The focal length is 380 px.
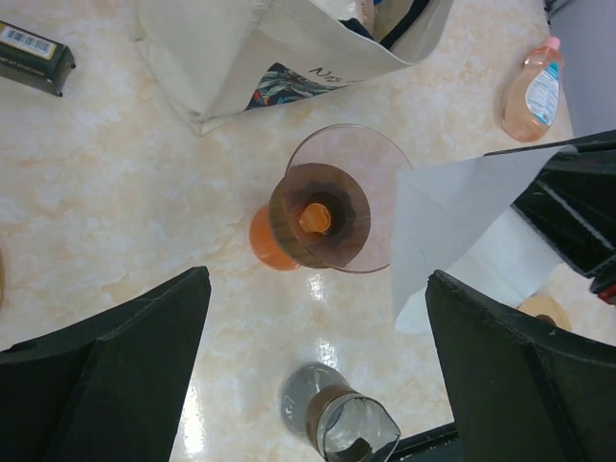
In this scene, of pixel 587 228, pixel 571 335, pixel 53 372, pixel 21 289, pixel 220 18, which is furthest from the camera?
pixel 21 289

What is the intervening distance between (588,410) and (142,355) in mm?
94

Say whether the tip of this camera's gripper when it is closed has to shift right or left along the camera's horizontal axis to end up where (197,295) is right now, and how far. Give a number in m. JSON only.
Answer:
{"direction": "left", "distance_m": 0.043}

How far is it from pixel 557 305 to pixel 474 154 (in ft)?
0.90

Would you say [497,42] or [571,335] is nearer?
[571,335]

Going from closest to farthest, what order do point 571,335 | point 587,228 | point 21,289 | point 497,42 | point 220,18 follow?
point 571,335
point 587,228
point 220,18
point 21,289
point 497,42

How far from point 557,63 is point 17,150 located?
0.80 m

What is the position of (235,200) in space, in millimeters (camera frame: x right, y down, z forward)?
(-97, -38, 469)

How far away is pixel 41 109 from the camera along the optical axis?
0.41m

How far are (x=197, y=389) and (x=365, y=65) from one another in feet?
1.24

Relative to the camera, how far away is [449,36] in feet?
2.08

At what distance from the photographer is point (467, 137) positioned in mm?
611

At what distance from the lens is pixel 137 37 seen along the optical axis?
0.45m

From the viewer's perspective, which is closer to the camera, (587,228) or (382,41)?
(587,228)

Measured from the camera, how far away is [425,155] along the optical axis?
1.895 ft

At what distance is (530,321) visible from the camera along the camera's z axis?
0.302 ft

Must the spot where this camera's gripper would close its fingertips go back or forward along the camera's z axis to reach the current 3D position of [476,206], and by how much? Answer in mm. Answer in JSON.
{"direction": "forward", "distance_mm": 49}

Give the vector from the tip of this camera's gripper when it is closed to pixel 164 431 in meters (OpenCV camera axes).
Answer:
(-0.044, 0.039, -0.041)

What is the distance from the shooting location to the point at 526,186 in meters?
0.18

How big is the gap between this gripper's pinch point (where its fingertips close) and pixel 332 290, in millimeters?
349

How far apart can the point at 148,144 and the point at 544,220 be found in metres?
0.41

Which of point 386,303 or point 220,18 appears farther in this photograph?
point 386,303

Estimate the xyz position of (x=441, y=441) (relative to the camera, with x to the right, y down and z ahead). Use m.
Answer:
(0.175, 0.286, 0.508)

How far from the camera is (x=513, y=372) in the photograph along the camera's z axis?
0.269 feet

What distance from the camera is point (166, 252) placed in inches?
17.06

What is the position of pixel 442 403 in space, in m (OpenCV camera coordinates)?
(0.180, 0.239, 0.519)

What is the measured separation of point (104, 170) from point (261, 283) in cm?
22.2
